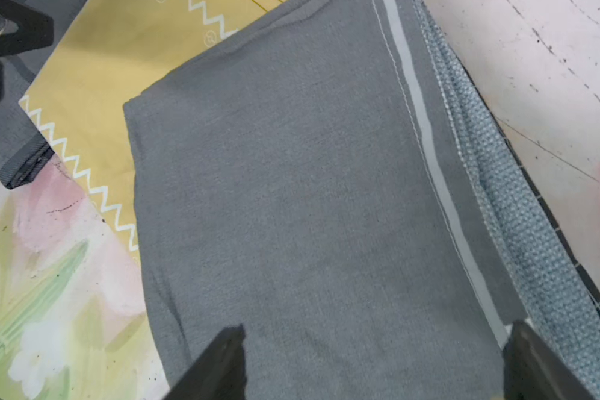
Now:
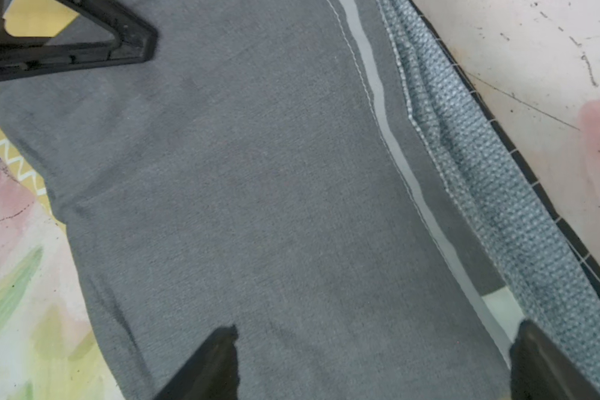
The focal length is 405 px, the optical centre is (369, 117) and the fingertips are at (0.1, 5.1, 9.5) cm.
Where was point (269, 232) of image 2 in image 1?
[309, 249]
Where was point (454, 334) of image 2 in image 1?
[475, 360]
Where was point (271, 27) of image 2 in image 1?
[340, 68]
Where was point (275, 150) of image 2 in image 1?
[322, 174]
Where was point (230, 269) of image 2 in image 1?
[273, 278]
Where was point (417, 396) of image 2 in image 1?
out of view
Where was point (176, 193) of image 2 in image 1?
[230, 203]
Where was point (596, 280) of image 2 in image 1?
out of view
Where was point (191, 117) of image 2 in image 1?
[254, 136]
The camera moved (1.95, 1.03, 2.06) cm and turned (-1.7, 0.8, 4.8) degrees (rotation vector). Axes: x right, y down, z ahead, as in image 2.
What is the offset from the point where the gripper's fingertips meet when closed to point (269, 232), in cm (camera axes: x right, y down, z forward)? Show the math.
Match in image 1: (309, 249)
Lens distortion: small
Corrected for the turn = (309, 249) rotated by (1.7, -0.8, -4.8) degrees = (314, 241)
Parallax in x = 314 - 269 = 45 px
Pixels from centre = 314 - 369 = -55 px
Depth = (focal length * move right - pixels from centre * move ahead) / parallax = (405 * 1.95 - (-55) * 2.06) / 45 = (789.75 - (-113.3)) / 45 = 903.05 / 45 = 20.1 cm
Right of the camera ~ -5.0 cm
Down from the camera ~ 5.3 cm
From the fingertips = (right, down, depth) - fingertips = (-5.0, 5.3, 20.1) - (0.1, 5.1, 9.5) = (-5.1, 0.2, 10.6) cm
Between the fingers? no
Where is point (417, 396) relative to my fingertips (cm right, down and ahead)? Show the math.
Match in image 1: out of view, so can't triangulate
Depth by eye ~ 18.7 cm
Right of the camera ~ 2.2 cm
Down from the camera ~ 12.0 cm
From the fingertips = (right, down, depth) - fingertips = (2.2, 12.0, 18.7) - (0.1, 5.1, 9.5) = (2.1, 6.9, 9.2) cm
Between the fingers? no
